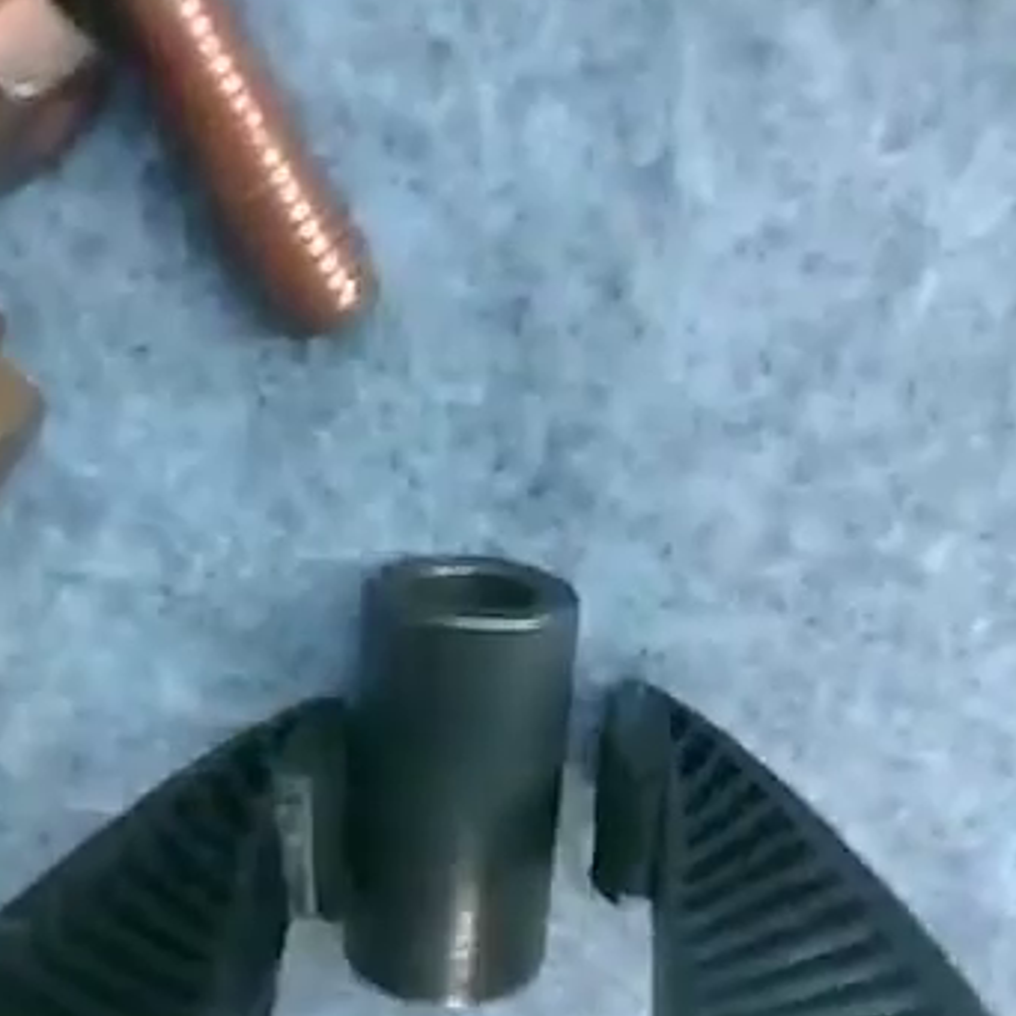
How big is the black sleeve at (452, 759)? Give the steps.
True span ≈ 3.7 cm
Edges: (425, 1000), (476, 559)
Span in pixels = √((476 - 425)² + (1000 - 559)²) = 444 px
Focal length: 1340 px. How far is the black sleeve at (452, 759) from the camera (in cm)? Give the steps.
Depth = focal length × true span / span in pixels = 1340 × 3.7 / 444 = 11.2 cm
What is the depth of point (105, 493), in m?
0.112
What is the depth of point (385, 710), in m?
0.107
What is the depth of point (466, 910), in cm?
11.0
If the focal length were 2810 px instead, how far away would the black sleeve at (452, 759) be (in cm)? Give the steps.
Depth = focal length × true span / span in pixels = 2810 × 3.7 / 444 = 23.4 cm
